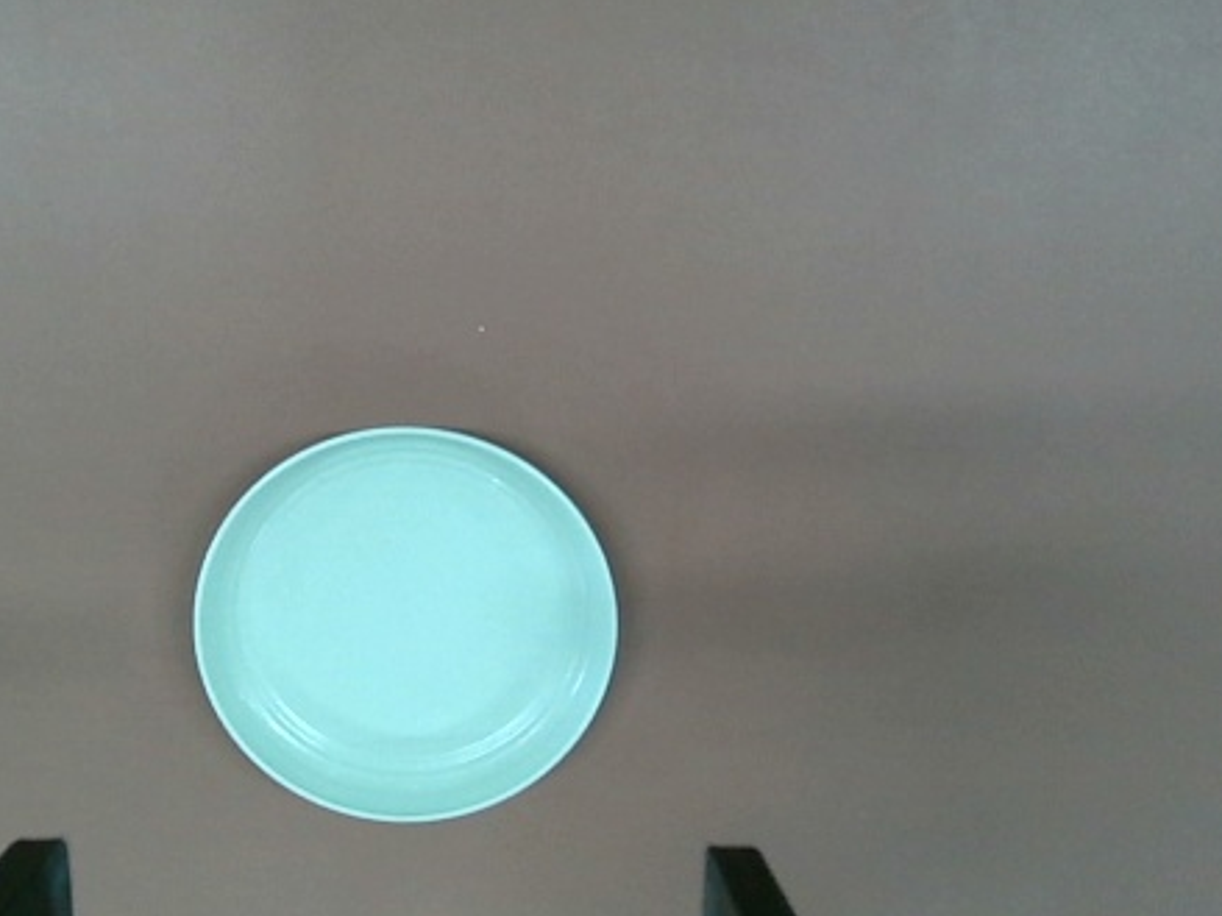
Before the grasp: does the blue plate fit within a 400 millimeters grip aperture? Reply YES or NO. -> YES
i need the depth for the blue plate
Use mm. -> Its depth is about 522 millimeters.
